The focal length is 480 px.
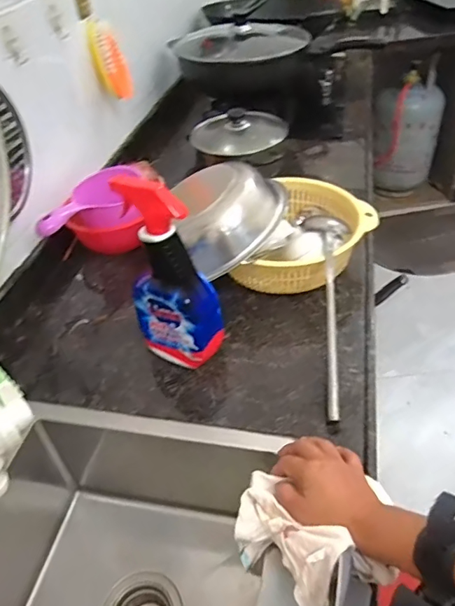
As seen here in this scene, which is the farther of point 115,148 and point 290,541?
point 115,148

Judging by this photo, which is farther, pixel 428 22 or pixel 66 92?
pixel 428 22

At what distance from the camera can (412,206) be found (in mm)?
2544

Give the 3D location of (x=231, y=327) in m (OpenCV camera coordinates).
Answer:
(0.006, 0.039, 0.755)

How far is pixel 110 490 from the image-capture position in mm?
769

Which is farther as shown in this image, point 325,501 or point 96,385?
point 96,385

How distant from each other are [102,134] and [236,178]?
49.6cm

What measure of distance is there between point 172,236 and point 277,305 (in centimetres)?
26.3

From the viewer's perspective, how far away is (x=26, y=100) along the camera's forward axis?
0.824m

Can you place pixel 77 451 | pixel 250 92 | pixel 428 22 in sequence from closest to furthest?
1. pixel 77 451
2. pixel 250 92
3. pixel 428 22

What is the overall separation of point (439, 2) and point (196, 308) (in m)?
2.307

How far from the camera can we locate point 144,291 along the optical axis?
0.655m

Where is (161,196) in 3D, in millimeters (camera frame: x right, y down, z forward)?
(-76, -123, 556)

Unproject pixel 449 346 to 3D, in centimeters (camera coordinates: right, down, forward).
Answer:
(86.1, 16.7, 187.0)

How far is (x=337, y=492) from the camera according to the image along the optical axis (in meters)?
0.462

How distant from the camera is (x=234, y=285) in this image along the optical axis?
82.2cm

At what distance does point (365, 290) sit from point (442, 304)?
4.572 ft

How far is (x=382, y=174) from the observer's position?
2449mm

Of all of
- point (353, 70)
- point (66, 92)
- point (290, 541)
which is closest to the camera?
point (290, 541)

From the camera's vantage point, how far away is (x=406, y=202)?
262.2cm

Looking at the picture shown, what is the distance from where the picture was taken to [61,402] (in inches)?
26.37

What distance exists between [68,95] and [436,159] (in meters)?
2.046

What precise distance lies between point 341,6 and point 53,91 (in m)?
1.738
